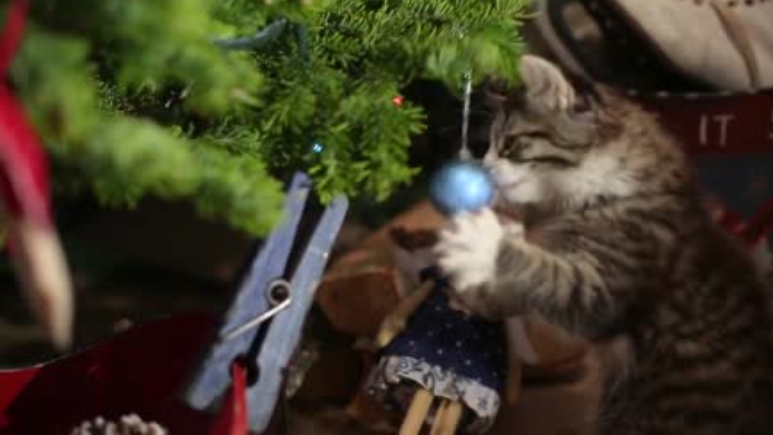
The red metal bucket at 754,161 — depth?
128.9 cm
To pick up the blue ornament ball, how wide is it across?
4.1 cm
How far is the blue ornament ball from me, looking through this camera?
107.4 cm
